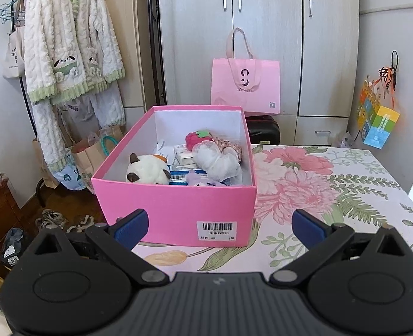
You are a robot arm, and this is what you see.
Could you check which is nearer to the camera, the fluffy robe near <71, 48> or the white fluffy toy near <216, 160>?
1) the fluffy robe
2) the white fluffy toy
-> 2
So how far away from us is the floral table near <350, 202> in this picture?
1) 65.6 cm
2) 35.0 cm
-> 2
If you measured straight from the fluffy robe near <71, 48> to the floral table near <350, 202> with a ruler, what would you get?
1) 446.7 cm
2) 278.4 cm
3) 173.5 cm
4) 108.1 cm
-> 4
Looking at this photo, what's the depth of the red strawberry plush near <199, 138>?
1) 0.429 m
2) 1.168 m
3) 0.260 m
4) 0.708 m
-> 1
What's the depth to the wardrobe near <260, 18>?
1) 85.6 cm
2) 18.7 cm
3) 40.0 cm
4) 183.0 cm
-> 1
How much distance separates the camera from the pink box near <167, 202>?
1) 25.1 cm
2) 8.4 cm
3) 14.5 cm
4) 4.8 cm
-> 1
